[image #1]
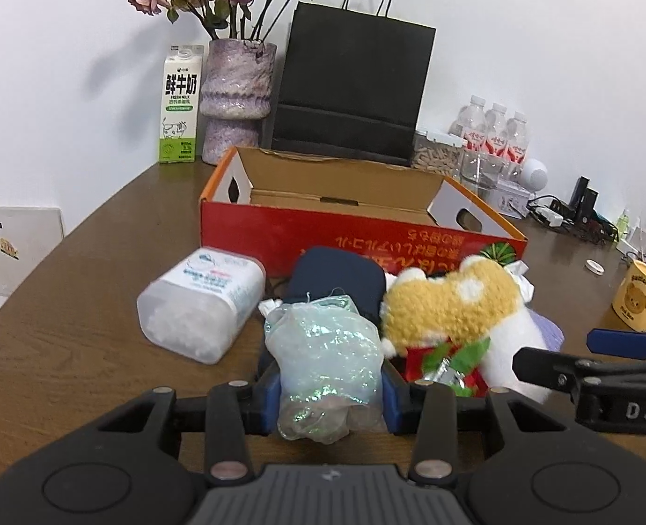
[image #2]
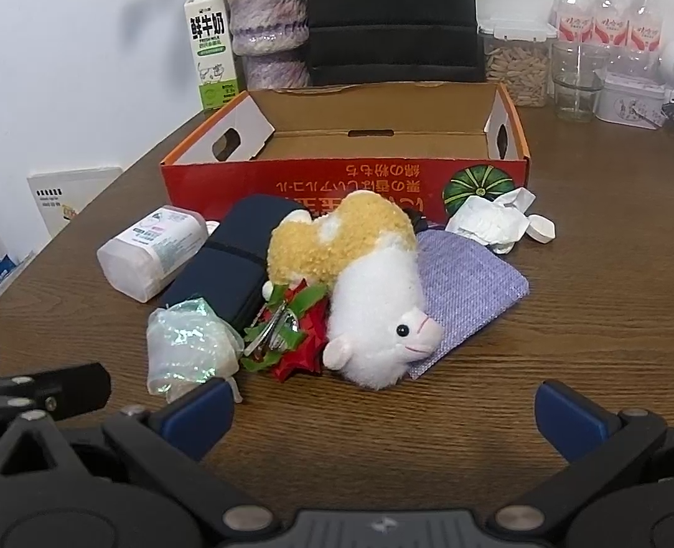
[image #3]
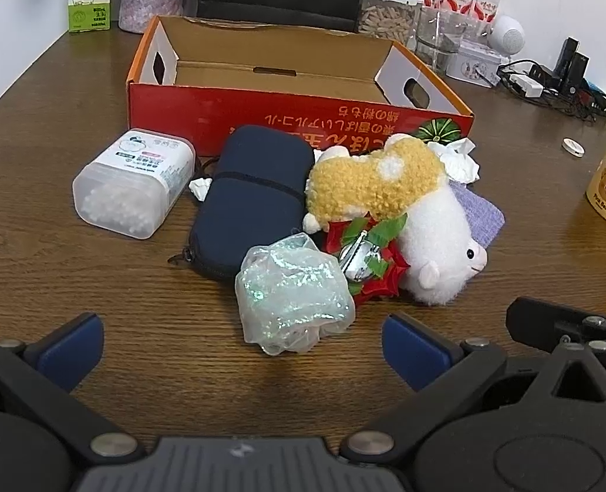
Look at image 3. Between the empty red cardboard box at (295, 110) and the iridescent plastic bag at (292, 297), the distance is 0.196 m.
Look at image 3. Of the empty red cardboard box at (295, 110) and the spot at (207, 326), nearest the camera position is the spot at (207, 326).
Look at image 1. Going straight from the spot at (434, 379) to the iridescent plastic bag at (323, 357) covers 0.095 m.
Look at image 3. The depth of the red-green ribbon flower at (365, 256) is 0.279 m.
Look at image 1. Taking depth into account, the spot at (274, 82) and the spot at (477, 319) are 0.587 m apart.
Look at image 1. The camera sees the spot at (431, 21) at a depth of 0.584 m.
